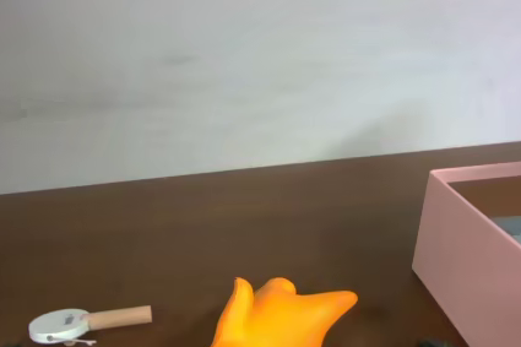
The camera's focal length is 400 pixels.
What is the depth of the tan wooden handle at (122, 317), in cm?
33.0
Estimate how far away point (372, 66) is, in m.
0.555
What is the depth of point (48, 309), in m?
0.378
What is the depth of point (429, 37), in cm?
53.9
